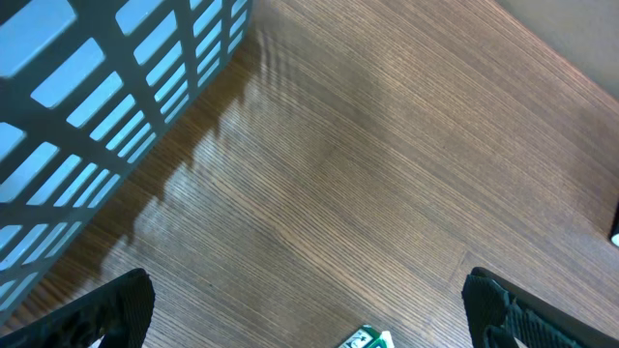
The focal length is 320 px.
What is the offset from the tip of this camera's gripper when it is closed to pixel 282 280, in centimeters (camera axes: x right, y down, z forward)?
(-2.2, 5.6, 17.0)

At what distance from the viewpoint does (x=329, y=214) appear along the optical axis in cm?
28.5

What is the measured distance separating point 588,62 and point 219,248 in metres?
0.47

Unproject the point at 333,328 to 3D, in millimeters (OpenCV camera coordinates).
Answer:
(19, 130, 265)

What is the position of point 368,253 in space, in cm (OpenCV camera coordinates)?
(5.3, 7.1, 28.5)

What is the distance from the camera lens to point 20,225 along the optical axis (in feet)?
0.45

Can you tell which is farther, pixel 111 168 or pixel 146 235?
pixel 146 235

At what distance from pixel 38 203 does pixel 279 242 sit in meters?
0.17

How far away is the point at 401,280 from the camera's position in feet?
0.94

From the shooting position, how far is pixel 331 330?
0.868 feet

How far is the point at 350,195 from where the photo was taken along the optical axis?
0.959 ft

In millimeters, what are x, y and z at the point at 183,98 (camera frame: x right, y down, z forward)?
(-91, -55, 223)

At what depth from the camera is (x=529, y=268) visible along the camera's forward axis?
1.033ft

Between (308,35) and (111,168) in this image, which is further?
(308,35)

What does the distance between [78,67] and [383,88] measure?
271 mm

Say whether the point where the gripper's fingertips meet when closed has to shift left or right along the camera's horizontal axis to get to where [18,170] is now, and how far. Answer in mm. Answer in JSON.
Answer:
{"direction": "left", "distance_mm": 104}

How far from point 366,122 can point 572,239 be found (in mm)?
256

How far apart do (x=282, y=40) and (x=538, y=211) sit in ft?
1.05

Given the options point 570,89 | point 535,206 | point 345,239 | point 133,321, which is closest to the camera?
point 133,321

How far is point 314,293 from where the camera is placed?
0.880 ft

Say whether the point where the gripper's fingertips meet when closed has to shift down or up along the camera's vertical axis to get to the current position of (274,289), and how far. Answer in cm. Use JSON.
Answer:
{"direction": "down", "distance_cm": 6.2}

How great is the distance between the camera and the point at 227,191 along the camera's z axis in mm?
271

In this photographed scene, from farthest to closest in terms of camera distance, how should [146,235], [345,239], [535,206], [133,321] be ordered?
[535,206]
[345,239]
[146,235]
[133,321]

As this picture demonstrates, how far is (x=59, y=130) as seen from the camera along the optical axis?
0.12 m

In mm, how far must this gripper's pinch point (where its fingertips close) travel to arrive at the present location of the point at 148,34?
121

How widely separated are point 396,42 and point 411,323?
28.3 cm
